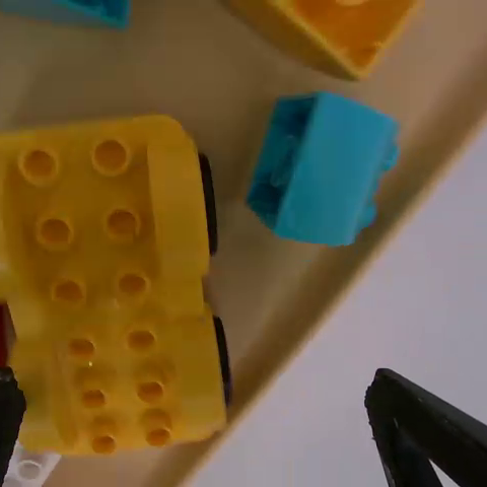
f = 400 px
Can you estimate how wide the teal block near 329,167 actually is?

0.034 m

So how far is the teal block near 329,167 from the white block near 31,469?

0.137 m

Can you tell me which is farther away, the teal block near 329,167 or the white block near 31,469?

The white block

